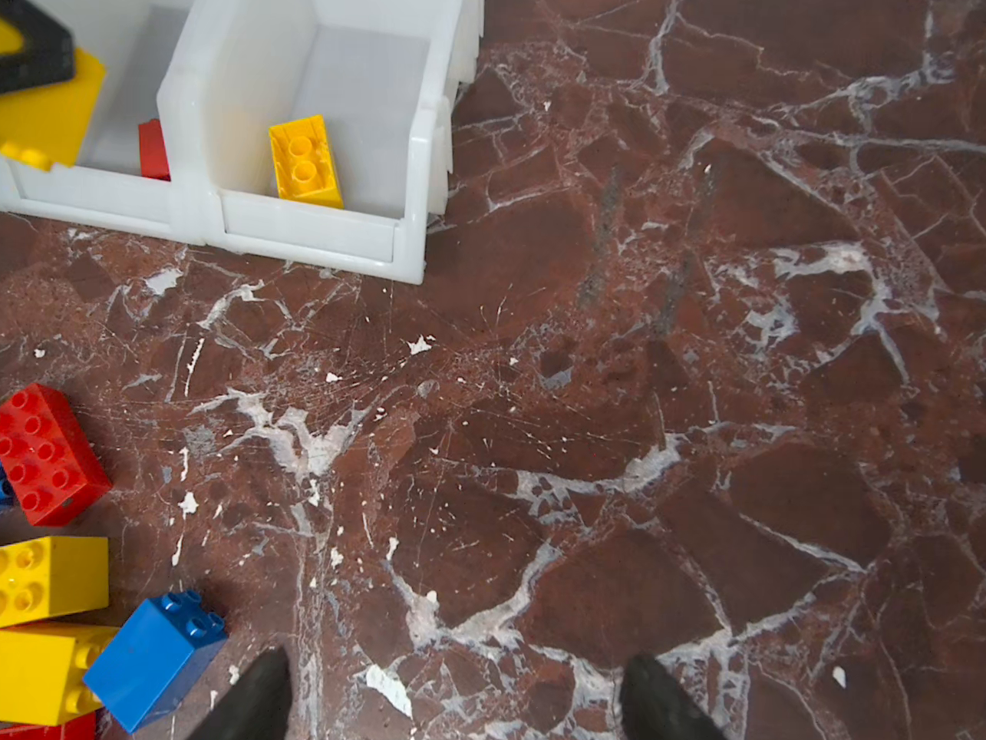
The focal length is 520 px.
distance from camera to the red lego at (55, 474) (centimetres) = 25.5
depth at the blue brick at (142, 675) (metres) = 0.219
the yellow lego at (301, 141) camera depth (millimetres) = 296
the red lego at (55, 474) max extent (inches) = 2.6
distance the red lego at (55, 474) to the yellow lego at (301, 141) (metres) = 0.206
